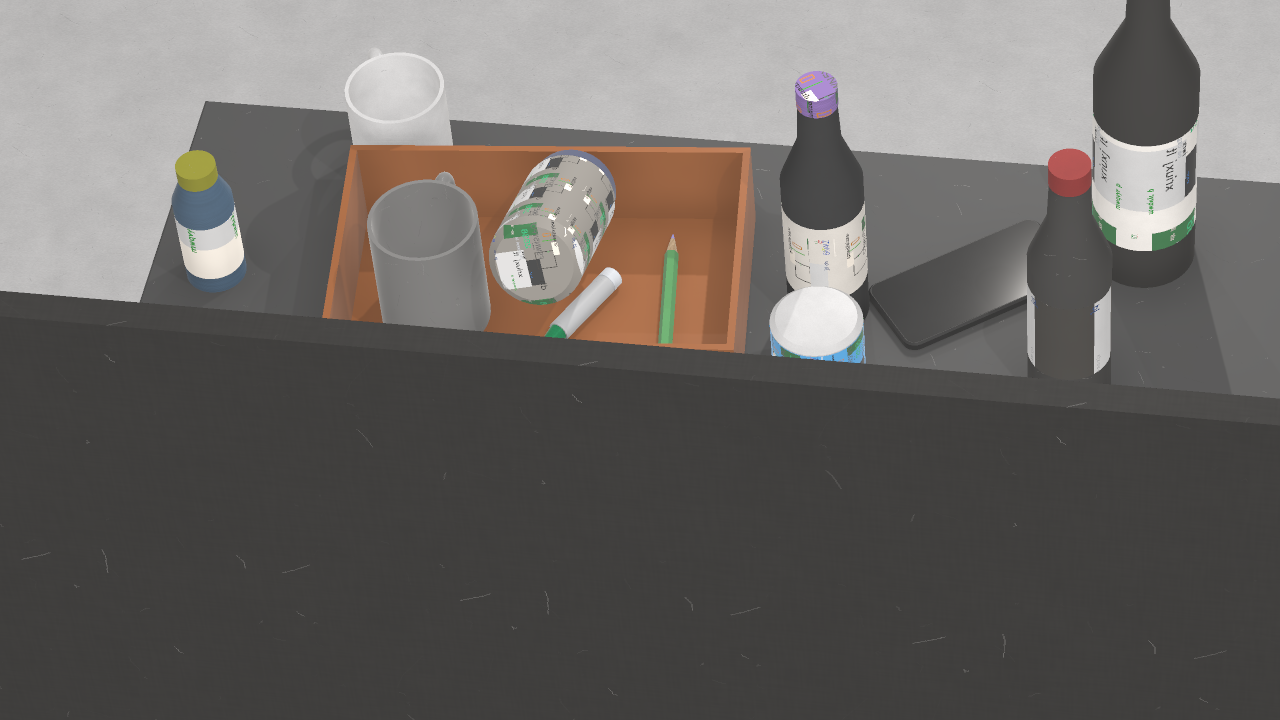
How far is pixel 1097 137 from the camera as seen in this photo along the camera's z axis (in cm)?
326.6

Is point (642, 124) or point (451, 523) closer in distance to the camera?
point (451, 523)

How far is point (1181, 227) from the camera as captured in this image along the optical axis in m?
3.315

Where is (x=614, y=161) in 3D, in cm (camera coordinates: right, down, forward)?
(-1.9, -14.8, 338.3)

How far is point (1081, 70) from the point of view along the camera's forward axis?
14.941 ft

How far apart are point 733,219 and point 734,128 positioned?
1.121 m

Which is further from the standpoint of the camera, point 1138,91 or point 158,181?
point 158,181

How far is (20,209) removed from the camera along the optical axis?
452.8 cm

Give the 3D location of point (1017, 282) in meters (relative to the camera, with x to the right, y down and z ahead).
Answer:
(0.278, -0.057, 3.351)

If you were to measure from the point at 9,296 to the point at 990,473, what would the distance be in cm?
59.2

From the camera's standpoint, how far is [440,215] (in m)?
3.351

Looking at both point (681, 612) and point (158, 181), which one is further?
point (158, 181)

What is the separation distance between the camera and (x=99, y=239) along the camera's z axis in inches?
176.90

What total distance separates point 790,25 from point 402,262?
1410 mm

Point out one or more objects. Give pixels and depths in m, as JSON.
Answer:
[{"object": "mug", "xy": [429, 256], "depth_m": 3.385}]

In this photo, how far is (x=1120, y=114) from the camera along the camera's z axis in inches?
126.86

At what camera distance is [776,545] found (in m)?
2.736

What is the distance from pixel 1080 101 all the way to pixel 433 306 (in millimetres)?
1367
